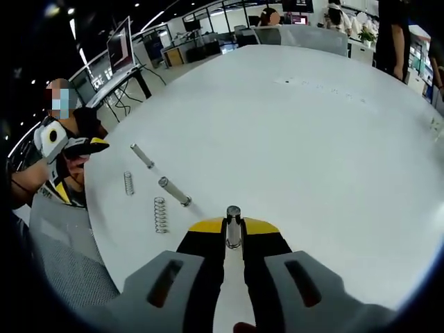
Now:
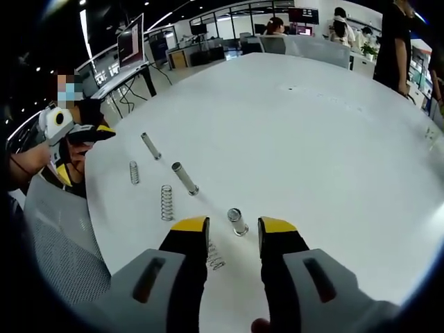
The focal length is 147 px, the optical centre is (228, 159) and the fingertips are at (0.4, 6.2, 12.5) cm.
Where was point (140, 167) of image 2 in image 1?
[134, 177]
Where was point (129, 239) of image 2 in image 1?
[128, 250]
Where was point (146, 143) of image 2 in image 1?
[137, 153]
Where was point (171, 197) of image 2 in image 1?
[164, 209]
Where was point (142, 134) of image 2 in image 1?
[133, 146]
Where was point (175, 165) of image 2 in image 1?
[161, 181]
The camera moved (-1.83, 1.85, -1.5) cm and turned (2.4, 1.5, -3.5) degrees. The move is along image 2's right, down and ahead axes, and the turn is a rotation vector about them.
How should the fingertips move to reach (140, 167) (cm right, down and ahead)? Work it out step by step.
In image 1: (134, 177)
Lens distortion: too large to triangulate
Depth ≈ 25.6 cm
Right of the camera ≈ -17.5 cm
Down from the camera ≈ 1.6 cm
From the fingertips = (right, down, depth) - fingertips = (-17.5, 1.6, 25.6) - (0.4, 6.2, 12.5) = (-17.9, -4.6, 13.1) cm
Is that point where the fingertips would close? no
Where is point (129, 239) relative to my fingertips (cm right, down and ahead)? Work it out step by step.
In image 1: (128, 250)
Lens distortion: too large to triangulate
Depth ≈ 15.3 cm
Right of the camera ≈ -14.3 cm
Down from the camera ≈ 11.6 cm
From the fingertips = (right, down, depth) - fingertips = (-14.3, 11.6, 15.3) - (0.4, 6.2, 12.5) = (-14.7, 5.4, 2.8) cm
Is that point where the fingertips would close? no
